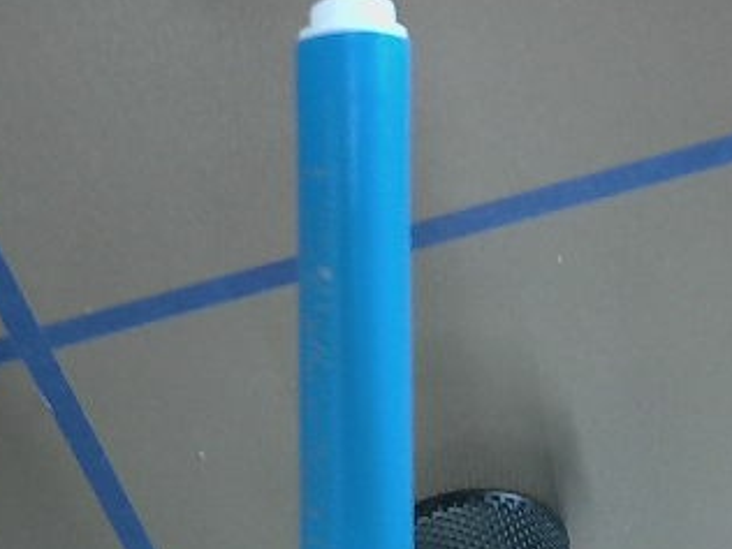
pixel <174, 31> camera depth - 278 mm
pixel <59, 293> camera depth - 320 mm
pixel <656, 510> camera depth - 417 mm
pixel <286, 170> camera depth - 307 mm
pixel <457, 489> camera depth - 395 mm
pixel <515, 5> camera depth - 291 mm
pixel <457, 489> → pixel <249, 22> length - 195 mm
